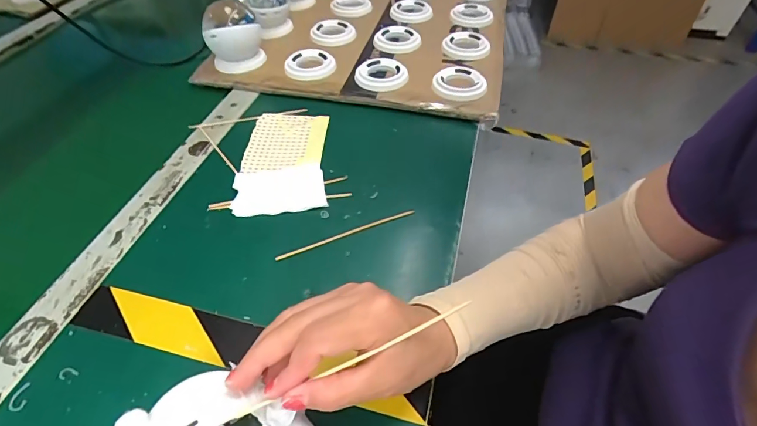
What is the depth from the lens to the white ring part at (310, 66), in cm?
58.4
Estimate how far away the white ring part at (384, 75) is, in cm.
56.1
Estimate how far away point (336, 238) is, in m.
0.394
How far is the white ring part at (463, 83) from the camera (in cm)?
54.4
